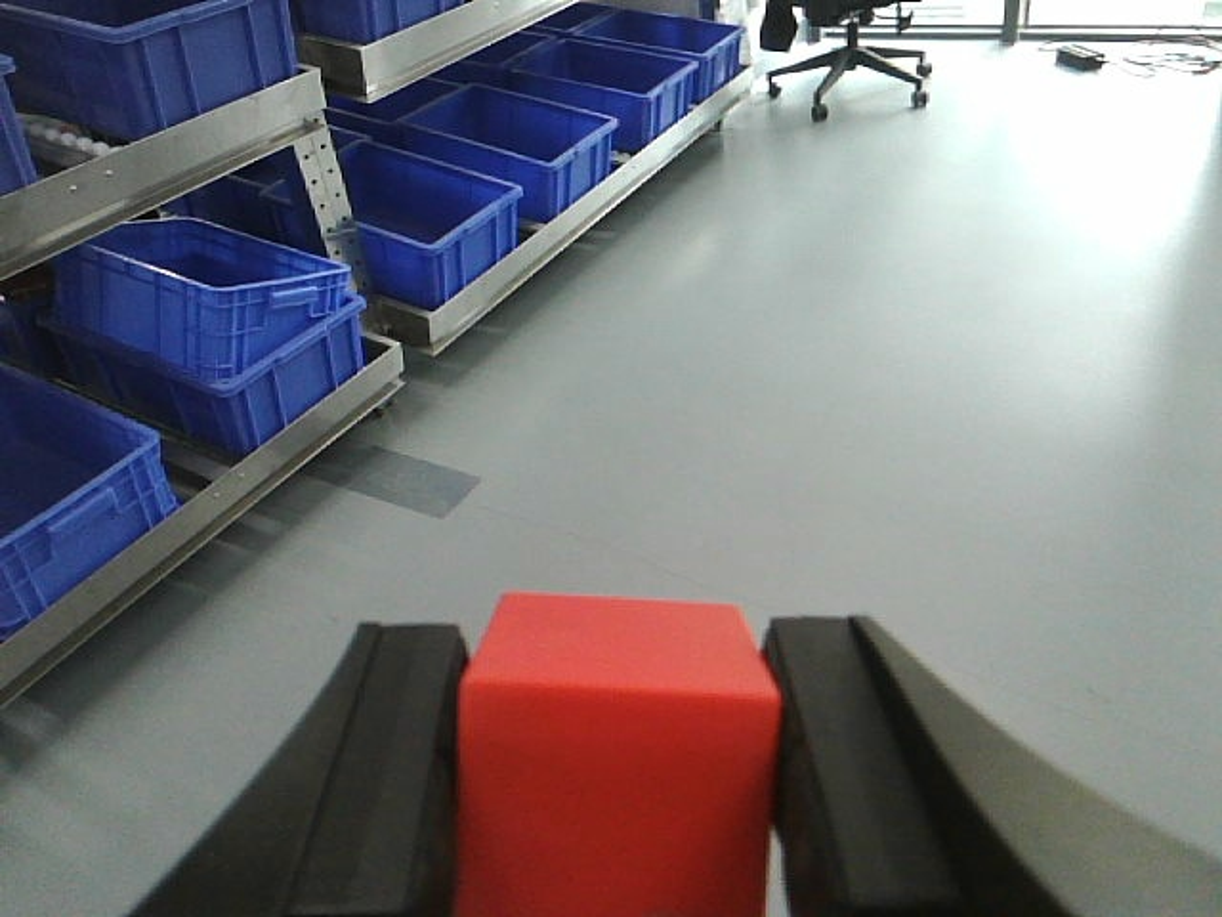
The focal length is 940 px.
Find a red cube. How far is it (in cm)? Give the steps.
Pixel: (613, 755)
Edges: (457, 753), (776, 762)
Apparent size = sqrt((776 - 457)**2 + (762 - 753)**2) = 319 px
True size ~ 3.3 cm
Depth = focal length * true size / apparent size = 940 * 3.3 / 319 = 9.7 cm
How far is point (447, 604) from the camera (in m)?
1.596
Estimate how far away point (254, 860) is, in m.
0.075
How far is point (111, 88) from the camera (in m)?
1.393
